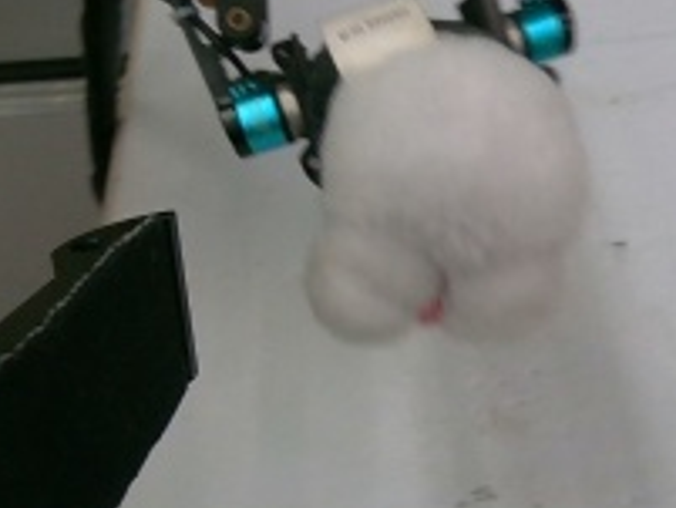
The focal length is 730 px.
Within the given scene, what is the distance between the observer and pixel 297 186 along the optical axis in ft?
1.34

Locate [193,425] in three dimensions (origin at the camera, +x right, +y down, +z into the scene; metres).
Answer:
(-0.058, 0.072, 0.326)

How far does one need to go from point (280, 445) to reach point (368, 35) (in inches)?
8.95

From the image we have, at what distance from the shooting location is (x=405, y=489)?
0.29 meters

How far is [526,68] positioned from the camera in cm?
11.6

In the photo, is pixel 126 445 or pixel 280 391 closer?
pixel 126 445

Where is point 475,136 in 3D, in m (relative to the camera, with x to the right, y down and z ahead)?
(0.021, -0.017, 0.106)

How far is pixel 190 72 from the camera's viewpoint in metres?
0.49

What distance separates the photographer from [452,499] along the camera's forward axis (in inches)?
11.41

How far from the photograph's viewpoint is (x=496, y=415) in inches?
12.15

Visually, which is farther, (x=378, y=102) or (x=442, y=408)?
(x=442, y=408)

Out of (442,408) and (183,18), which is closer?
(183,18)

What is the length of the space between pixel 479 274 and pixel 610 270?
0.858 feet

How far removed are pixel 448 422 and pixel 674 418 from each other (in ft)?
0.31

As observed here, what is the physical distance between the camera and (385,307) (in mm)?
119

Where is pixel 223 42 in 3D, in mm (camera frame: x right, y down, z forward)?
(-26, -50, 175)

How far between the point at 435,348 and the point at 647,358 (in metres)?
0.10

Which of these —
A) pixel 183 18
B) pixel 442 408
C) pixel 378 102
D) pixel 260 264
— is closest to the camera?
pixel 378 102

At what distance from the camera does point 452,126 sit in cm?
10.6

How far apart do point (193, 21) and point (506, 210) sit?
0.341 ft

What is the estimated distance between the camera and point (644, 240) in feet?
1.17

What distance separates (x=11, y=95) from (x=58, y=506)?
1.58 m

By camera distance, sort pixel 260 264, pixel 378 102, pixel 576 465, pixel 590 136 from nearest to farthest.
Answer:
pixel 378 102 → pixel 576 465 → pixel 260 264 → pixel 590 136
